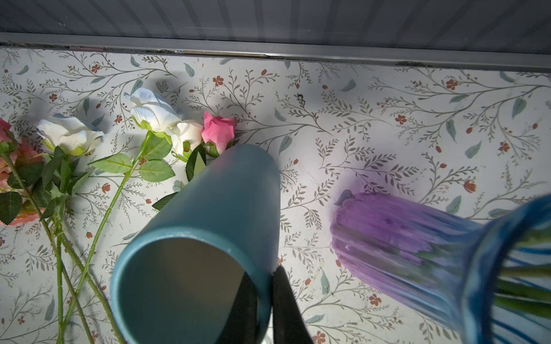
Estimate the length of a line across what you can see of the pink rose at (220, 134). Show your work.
True size: about 4.4 cm
Edge pixels: (203, 130), (233, 137)
Apparent size = sqrt((233 - 203)^2 + (137 - 130)^2) = 31 px
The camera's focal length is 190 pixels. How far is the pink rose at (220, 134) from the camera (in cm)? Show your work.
Distance = focal length * true size / apparent size = 190 * 4.4 / 31 = 27.0 cm
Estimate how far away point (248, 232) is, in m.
0.088
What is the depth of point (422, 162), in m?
0.285
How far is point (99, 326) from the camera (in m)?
0.296
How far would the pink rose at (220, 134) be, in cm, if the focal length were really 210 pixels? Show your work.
Distance = focal length * true size / apparent size = 210 * 4.4 / 31 = 29.8 cm
